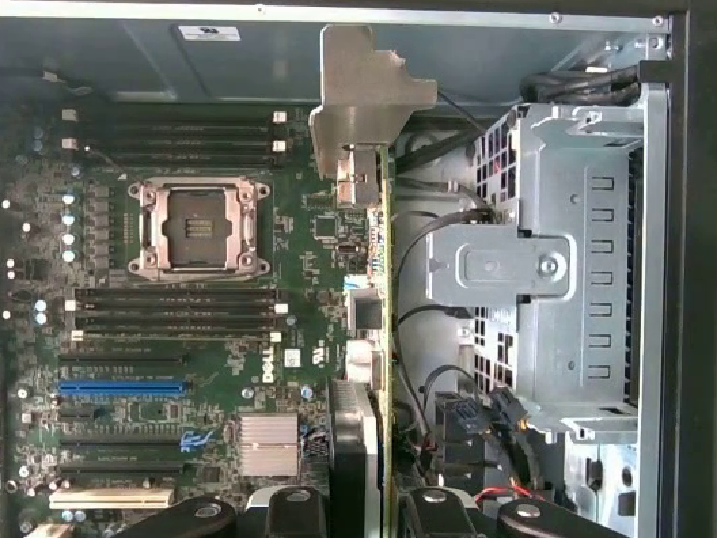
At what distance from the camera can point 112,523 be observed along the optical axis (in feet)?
1.24

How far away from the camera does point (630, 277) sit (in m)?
0.33

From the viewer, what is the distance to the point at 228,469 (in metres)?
0.39

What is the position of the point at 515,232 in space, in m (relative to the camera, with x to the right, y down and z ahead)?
(0.093, -0.021, 0.325)

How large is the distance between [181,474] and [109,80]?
0.28m

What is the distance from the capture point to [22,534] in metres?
0.37

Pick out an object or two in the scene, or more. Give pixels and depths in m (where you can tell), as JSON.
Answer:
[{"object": "gpu", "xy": [360, 99]}, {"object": "motherboard", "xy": [308, 242], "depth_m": 0.395}]

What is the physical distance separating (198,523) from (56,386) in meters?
0.35

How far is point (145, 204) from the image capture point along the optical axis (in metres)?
0.38

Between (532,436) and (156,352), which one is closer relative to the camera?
(532,436)

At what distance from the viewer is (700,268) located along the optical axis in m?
0.26

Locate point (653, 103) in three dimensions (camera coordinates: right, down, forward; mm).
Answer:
(141, -79, 264)

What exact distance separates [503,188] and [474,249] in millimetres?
59

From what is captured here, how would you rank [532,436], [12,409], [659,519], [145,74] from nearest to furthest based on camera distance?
1. [659,519]
2. [532,436]
3. [145,74]
4. [12,409]

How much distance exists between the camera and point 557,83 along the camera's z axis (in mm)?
329

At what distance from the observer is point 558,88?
0.32 meters

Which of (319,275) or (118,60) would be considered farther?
(319,275)

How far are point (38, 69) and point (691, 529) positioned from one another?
0.45 metres
